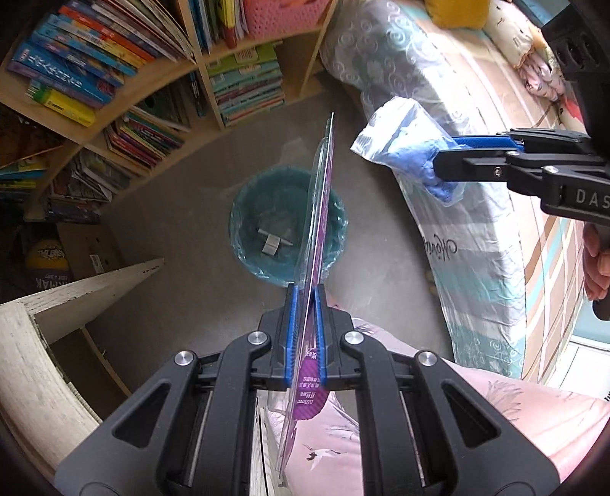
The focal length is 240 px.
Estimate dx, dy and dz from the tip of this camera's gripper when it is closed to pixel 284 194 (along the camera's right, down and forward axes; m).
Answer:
(-0.056, -0.153, 0.465)

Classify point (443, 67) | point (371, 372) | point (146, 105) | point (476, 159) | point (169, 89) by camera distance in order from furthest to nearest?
point (169, 89)
point (146, 105)
point (443, 67)
point (476, 159)
point (371, 372)

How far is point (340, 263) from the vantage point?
77.8 centimetres

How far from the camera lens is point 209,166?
691mm

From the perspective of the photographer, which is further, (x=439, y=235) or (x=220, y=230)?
(x=220, y=230)

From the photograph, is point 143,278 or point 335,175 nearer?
point 143,278

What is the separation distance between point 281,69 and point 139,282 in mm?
856

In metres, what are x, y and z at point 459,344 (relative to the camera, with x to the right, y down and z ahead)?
(0.614, 0.416, 0.724)

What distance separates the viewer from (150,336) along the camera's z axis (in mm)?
649

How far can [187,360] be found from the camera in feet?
0.204

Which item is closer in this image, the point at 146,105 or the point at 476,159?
the point at 476,159

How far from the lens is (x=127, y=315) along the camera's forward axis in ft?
2.071

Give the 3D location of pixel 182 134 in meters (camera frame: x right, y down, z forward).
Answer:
(-0.403, -0.342, 0.632)

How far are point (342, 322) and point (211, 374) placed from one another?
2.11 inches

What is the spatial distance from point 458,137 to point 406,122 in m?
0.037

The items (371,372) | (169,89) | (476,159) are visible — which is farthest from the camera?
(169,89)

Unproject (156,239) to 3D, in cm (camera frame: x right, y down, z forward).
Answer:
(-49.0, -0.1, 65.7)

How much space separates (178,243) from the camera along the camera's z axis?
675mm

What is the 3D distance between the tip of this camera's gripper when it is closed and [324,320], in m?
0.042

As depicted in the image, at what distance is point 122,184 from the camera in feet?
1.884

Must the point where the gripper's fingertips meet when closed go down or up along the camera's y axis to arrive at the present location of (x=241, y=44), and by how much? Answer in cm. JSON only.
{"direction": "up", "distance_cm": 42.4}

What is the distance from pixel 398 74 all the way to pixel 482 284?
586 mm

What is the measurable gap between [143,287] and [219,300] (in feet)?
0.929

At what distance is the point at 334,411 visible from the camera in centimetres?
29.3

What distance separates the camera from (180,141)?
2.076 ft

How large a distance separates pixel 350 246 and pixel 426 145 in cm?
67.8

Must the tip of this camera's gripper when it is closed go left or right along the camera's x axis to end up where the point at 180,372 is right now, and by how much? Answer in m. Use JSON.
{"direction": "left", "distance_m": 0.039}
